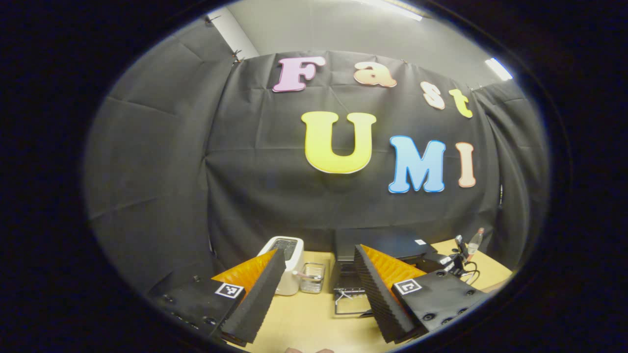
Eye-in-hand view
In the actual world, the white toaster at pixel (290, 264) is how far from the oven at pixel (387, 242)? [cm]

About 33.5 cm.

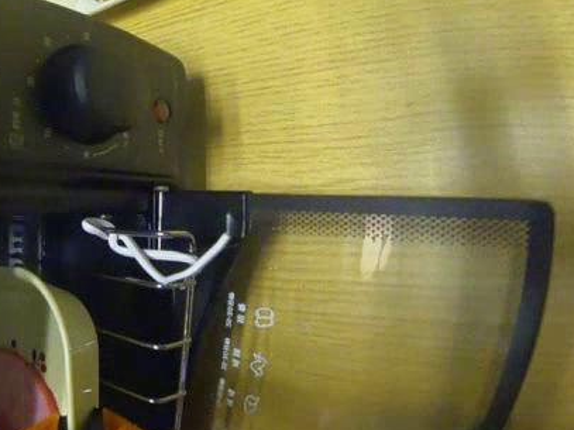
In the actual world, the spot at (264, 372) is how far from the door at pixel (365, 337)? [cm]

About 5.6 cm.

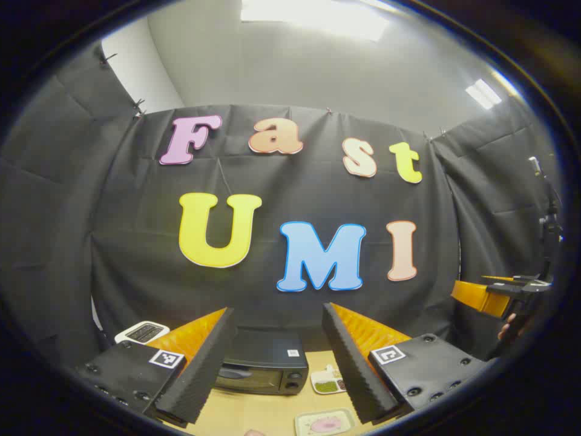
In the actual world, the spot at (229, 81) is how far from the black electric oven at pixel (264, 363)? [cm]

About 248.2 cm.

